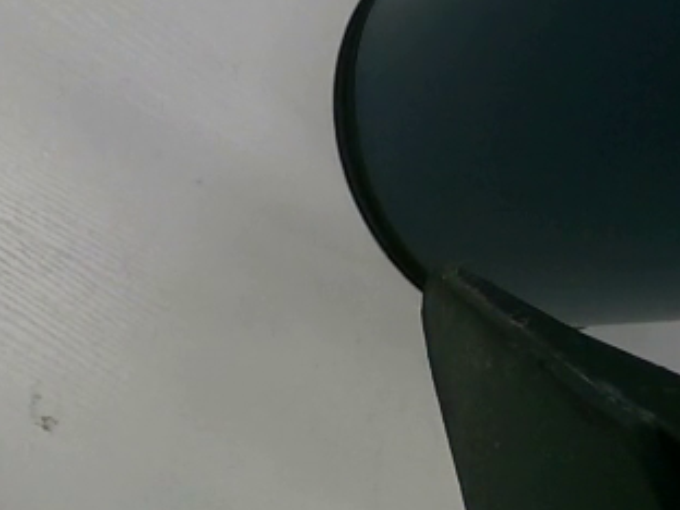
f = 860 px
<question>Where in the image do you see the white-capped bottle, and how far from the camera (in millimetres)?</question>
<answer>No white-capped bottle in view</answer>
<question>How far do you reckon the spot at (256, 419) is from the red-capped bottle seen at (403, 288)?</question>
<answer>Can't see any red-capped bottle</answer>
